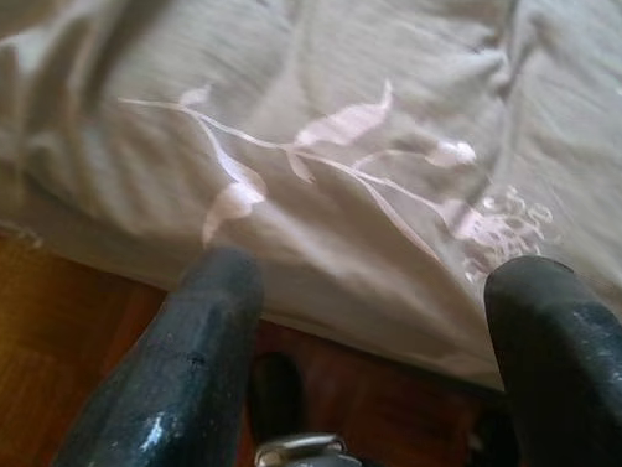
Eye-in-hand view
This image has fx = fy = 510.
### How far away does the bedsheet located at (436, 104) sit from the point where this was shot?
around 11 inches

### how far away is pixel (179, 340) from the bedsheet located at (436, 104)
around 10 inches

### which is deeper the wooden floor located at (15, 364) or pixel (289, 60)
the wooden floor located at (15, 364)

